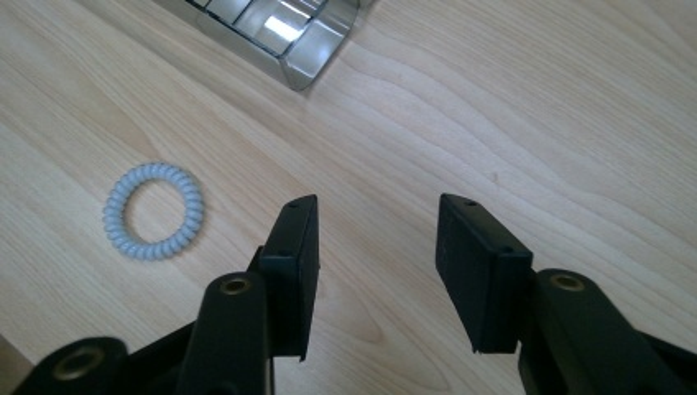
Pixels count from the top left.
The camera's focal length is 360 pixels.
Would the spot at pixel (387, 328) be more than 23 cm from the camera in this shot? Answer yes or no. No
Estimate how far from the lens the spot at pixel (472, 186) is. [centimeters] 18.9 cm
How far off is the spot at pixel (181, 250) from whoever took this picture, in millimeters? 188 mm
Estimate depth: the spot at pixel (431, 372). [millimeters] 174 mm
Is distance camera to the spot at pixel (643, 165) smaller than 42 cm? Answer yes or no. Yes
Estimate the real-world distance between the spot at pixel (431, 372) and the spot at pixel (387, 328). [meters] 0.030 m
